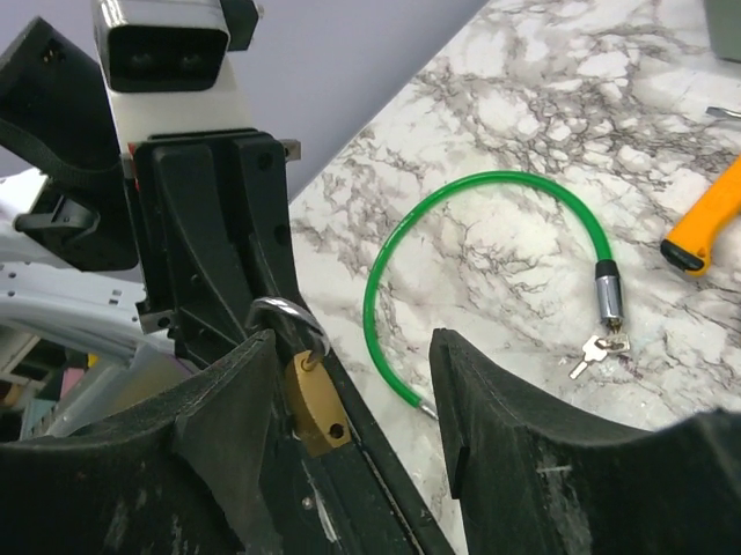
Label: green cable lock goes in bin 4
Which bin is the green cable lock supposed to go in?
Bin 4
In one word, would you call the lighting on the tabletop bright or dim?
Bright
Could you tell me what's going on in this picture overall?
A black robot gripper is over a white, grey-veined marble-look surface, with a brass lock with a metal shackle near its fingers. A curved green cable lock with keys in its end lies on the surface, and part of an orange object with a black end shows at the right. A cluttered, blurry background is visible at the lower left.
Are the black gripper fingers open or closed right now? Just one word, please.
Open
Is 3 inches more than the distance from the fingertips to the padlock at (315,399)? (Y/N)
Y.
